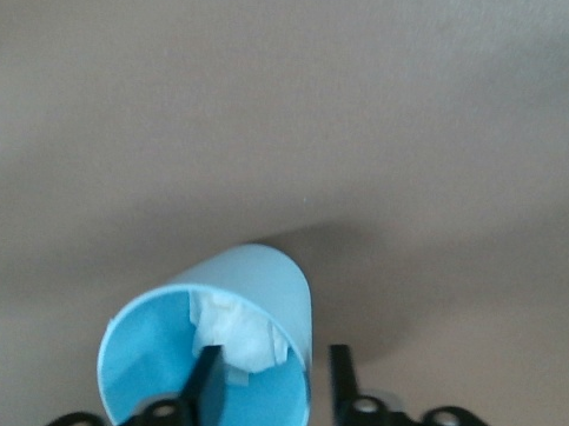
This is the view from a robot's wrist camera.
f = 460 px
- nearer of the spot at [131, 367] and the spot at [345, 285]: The spot at [131, 367].
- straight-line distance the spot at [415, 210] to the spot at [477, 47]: 3.0 inches.
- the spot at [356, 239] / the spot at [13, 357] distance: 8.2 inches.
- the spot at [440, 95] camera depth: 7.9 inches.
